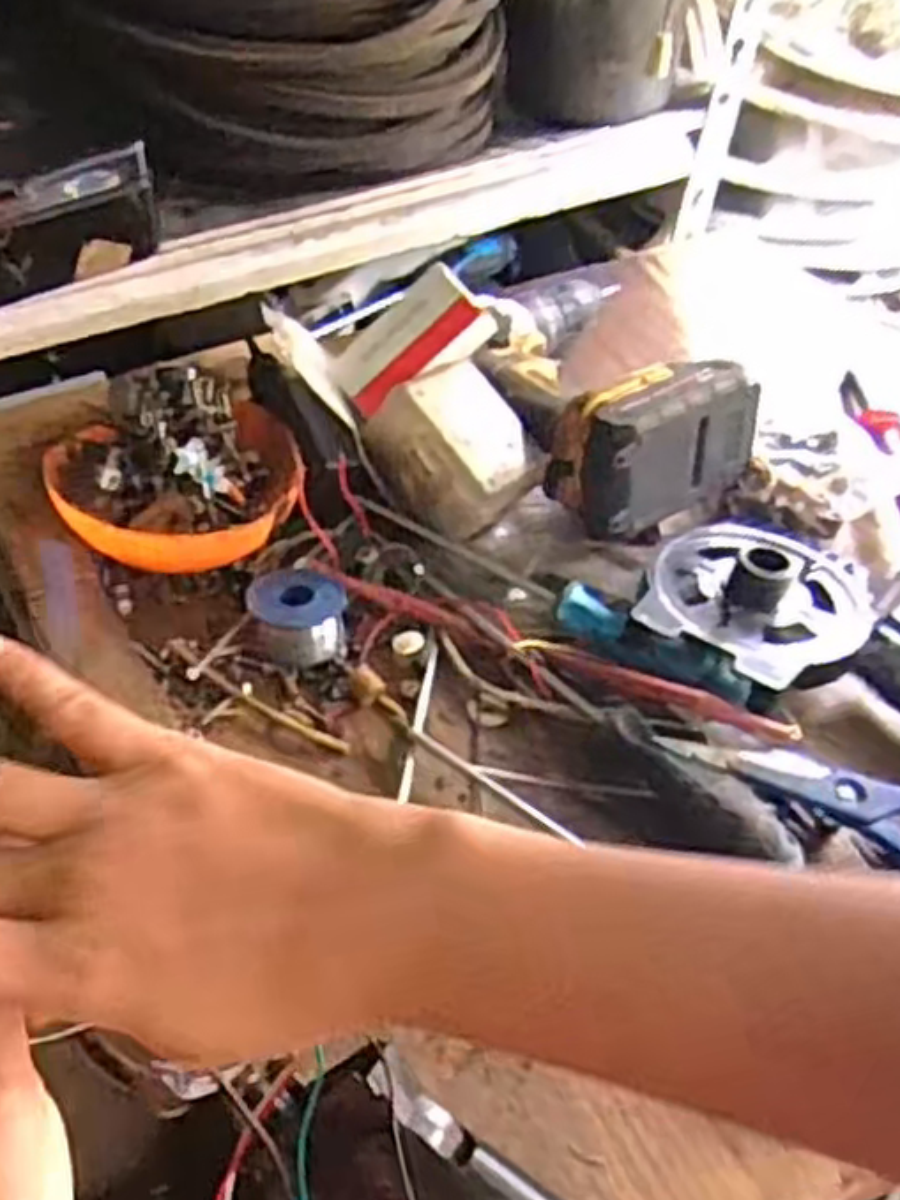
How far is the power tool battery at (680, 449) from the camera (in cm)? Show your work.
Edge pixels: (579, 486), (759, 401)
Physical size ≈ 11.5 cm
Apparent size = sqrt((759 - 579)^2 + (486 - 401)^2) = 199 px
Focal length ≈ 1170 px
Distance = focal length * physical size / apparent size = 1170 * 11.5 / 199 = 67.6 cm
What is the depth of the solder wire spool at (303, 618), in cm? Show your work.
Edge pixels: (245, 603), (348, 603)
Physical size ≈ 5.7 cm
Apparent size = 348 - 245 = 103 px
Distance = focal length * physical size / apparent size = 1170 * 5.7 / 103 = 64.7 cm
